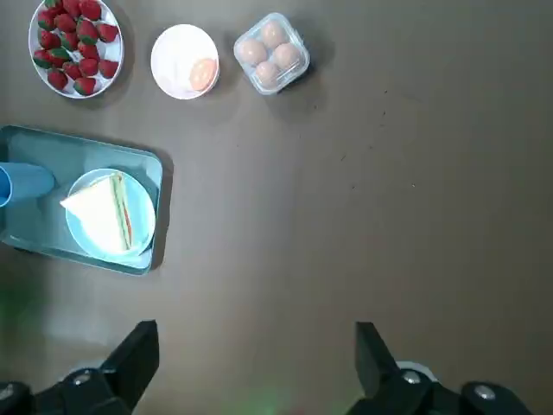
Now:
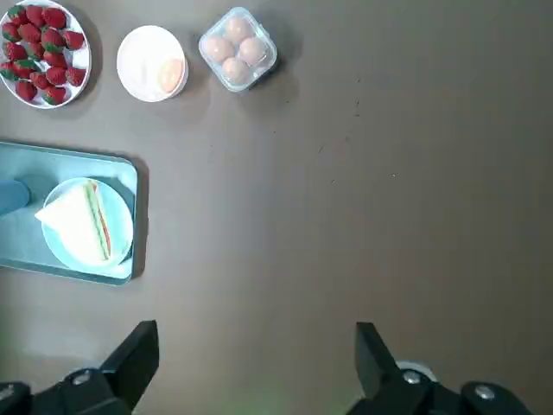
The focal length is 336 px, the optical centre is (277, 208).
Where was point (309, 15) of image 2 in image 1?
[343, 24]
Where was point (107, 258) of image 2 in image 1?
[128, 248]
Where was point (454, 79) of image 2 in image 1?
[480, 96]
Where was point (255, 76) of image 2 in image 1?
[286, 81]
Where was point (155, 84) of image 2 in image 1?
[186, 81]
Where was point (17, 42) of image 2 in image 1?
[52, 31]
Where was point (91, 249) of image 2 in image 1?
[114, 239]
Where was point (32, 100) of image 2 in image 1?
[63, 89]
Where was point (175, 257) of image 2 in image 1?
[194, 251]
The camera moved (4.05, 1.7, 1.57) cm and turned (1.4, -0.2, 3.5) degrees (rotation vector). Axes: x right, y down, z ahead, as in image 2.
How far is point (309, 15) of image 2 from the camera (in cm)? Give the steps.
Match in image 1: (343, 24)
Lens distortion: small
With the camera's turn undone = (343, 24) rotated by (-1.4, 0.2, -3.5) degrees = (332, 31)
Shift in x = 332 - 309 = 23 px
Pixels from centre = 332 - 277 = 55 px
Depth = (focal length * move right - pixels from centre * move ahead) / shift = (336 * 4.05 - 55 * 1.57) / 23 = (1360.8 - 86.35) / 23 = 1274.45 / 23 = 55.4 cm
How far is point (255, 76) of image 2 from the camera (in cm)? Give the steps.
Match in image 1: (286, 81)
Lens distortion: small
With the camera's turn undone = (286, 81) rotated by (-1.4, 0.2, -3.5) degrees = (280, 90)
Shift in x = 280 - 255 = 25 px
Pixels from centre = 280 - 277 = 3 px
Depth = (focal length * move right - pixels from centre * move ahead) / shift = (336 * 4.05 - 3 * 1.57) / 25 = (1360.8 - 4.71) / 25 = 1356.09 / 25 = 54.2 cm
